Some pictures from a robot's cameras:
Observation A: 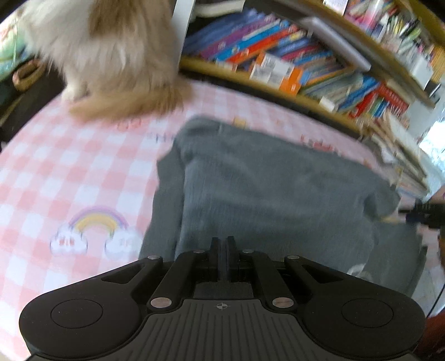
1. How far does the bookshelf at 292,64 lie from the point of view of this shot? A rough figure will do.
50 cm
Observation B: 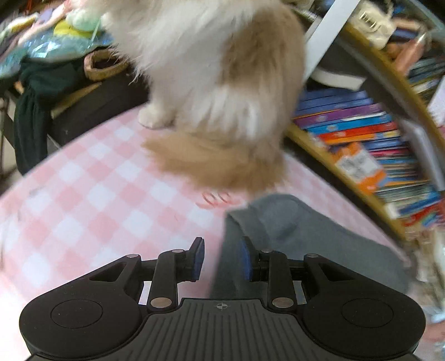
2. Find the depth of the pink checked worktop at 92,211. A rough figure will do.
18 cm
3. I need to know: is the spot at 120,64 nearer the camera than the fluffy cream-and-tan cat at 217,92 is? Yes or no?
no
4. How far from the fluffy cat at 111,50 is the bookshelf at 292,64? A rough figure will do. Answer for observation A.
48 cm
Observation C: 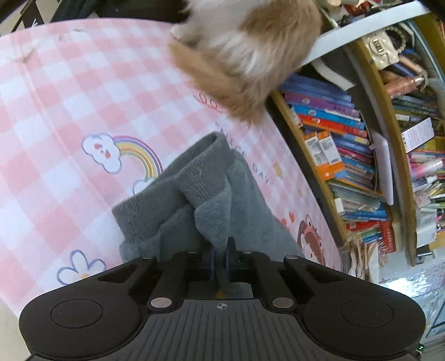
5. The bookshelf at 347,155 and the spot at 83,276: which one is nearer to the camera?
the spot at 83,276
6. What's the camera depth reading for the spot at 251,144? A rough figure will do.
37 cm
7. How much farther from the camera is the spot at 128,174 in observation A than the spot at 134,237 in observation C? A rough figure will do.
10 cm
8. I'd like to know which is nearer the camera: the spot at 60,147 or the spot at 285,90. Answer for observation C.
the spot at 60,147
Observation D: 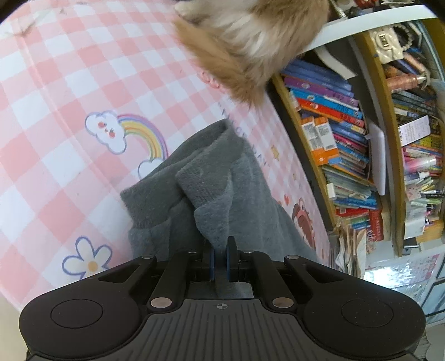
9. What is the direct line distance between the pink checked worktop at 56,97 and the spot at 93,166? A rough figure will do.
7 cm
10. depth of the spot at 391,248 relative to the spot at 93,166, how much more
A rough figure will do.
58 cm
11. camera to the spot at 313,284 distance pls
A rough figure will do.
7 cm
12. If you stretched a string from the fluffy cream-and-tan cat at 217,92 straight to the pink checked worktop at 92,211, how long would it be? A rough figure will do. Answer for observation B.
20 cm
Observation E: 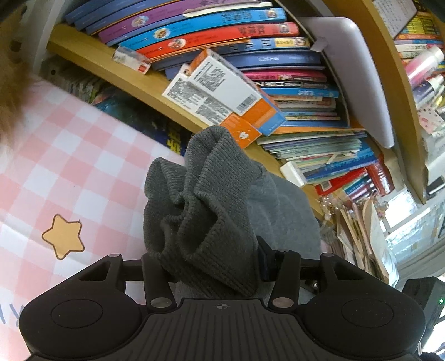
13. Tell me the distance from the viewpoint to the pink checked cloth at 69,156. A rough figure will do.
15 cm
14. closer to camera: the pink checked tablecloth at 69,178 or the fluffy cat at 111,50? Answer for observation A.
the pink checked tablecloth
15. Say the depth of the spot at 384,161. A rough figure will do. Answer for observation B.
42 cm
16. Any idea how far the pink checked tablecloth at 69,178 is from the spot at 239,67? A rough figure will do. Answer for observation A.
51 cm
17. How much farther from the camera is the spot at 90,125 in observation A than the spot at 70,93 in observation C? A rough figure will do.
13 cm
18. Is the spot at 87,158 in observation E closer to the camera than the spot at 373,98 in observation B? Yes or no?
yes
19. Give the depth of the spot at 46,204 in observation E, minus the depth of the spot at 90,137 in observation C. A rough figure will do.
-3 cm
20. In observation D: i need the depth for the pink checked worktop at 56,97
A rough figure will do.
11 cm
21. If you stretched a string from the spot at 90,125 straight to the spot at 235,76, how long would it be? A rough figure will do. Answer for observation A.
38 cm
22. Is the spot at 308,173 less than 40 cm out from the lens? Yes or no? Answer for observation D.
no
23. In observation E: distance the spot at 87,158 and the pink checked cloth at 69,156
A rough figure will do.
2 cm
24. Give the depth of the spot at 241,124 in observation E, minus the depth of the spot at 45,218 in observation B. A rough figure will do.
13 cm
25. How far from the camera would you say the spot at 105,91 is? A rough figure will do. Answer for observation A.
29 cm
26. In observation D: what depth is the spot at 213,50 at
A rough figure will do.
28 cm
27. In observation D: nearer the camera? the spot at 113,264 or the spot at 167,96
the spot at 113,264
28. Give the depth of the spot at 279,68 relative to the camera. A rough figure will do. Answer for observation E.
26 cm
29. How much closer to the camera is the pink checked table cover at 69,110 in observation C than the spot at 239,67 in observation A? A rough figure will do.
37 cm
